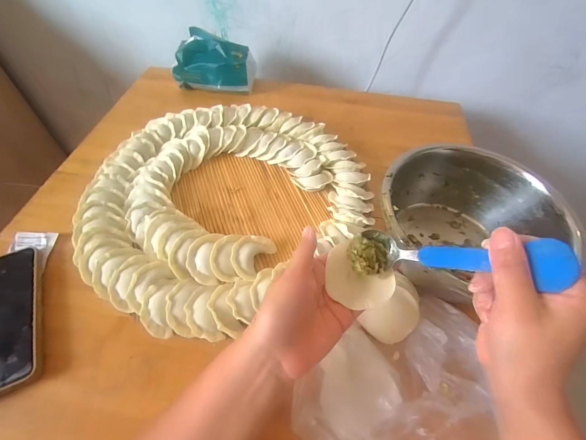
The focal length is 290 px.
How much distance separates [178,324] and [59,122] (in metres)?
1.10

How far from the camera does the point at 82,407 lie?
0.29 metres

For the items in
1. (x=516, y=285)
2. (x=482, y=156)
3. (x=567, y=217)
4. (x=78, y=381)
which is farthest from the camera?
(x=482, y=156)

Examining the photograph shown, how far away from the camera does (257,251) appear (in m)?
0.37

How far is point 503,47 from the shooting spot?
656mm

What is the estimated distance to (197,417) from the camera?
0.700 ft

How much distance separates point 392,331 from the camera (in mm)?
330

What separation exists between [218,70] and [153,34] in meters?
0.29

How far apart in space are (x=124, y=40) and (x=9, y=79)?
0.44m

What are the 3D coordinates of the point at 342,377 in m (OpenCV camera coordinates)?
(0.049, 0.159, 0.297)

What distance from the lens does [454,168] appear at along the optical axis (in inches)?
16.41

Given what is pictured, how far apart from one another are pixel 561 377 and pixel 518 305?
5.3cm

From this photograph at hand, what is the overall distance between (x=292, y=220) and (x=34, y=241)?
0.34 m

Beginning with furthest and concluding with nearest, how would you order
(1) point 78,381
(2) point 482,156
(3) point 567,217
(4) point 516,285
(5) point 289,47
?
1. (5) point 289,47
2. (2) point 482,156
3. (3) point 567,217
4. (1) point 78,381
5. (4) point 516,285

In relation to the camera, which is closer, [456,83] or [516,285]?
[516,285]

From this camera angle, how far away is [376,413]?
28.0cm

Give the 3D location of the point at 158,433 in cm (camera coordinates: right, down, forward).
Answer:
(-10.0, 15.7, 21.7)

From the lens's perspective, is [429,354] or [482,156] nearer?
[429,354]

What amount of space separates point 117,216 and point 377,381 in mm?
370

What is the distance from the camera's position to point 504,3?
59.5 centimetres

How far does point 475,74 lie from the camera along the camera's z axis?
2.304ft

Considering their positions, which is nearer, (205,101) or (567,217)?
(567,217)

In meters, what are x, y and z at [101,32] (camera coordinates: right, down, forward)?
(-0.480, -0.469, 0.737)
